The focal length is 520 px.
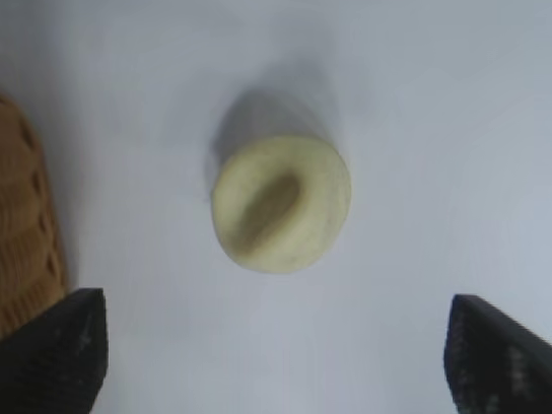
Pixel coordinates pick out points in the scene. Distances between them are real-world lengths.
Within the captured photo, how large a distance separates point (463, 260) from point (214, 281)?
0.121 meters

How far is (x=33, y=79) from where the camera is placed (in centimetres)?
24.5

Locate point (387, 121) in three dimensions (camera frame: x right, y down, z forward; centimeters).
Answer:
(5.0, -3.8, 22.9)

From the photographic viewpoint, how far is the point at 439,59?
0.219m

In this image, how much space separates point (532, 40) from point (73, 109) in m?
0.207

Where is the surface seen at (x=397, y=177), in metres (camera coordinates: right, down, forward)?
(0.056, -0.014, 0.234)

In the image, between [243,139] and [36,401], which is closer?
[36,401]

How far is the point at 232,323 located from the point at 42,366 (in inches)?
7.14

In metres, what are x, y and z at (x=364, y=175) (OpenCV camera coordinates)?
(0.041, -0.015, 0.236)

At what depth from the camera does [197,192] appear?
0.817 ft

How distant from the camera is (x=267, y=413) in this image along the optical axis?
0.280 metres

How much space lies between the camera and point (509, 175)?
227mm

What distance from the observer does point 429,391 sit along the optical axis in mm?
262

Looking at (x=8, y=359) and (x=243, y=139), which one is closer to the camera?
(x=8, y=359)

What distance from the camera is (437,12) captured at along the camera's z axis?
215mm

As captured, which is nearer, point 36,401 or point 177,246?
point 36,401

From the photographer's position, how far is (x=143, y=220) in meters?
0.257

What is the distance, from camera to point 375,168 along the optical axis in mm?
235

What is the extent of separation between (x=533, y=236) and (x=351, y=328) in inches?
3.73

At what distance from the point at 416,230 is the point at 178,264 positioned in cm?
11.9

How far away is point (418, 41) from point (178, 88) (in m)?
0.109
